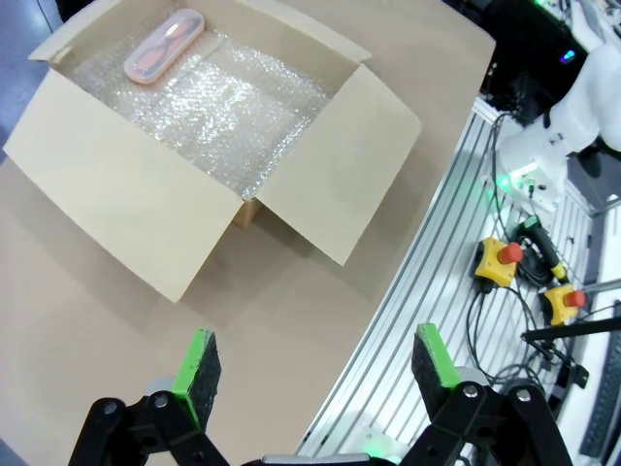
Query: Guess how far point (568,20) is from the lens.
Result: Approximately 115.7 centimetres.
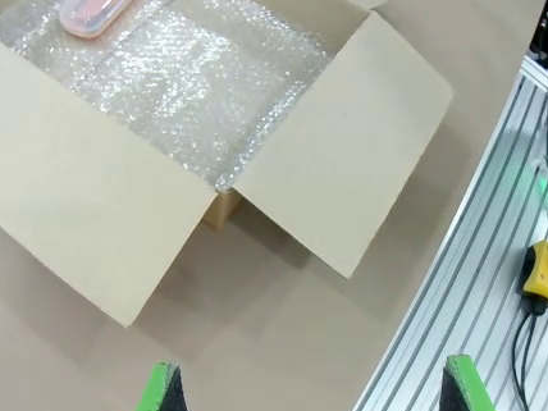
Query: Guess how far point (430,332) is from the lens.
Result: Approximately 59.0 centimetres.
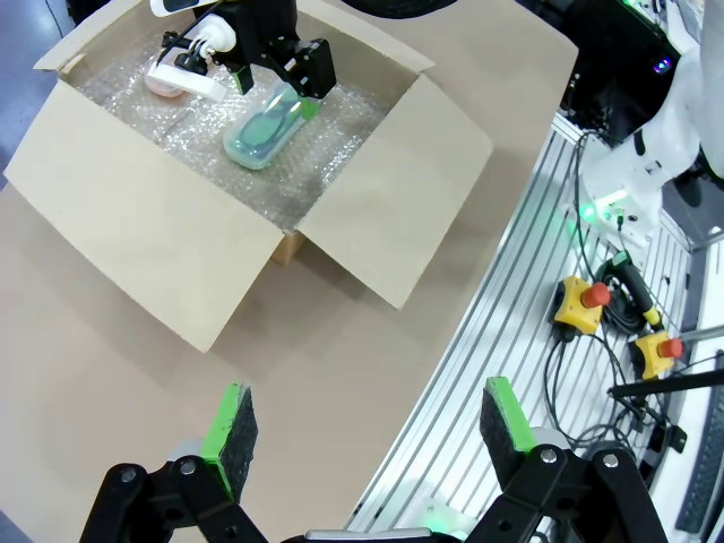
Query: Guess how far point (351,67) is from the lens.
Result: Approximately 47.8 centimetres.
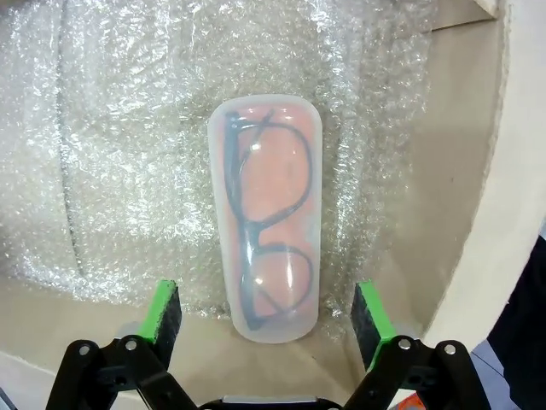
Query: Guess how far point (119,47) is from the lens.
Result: Approximately 16.3 centimetres.
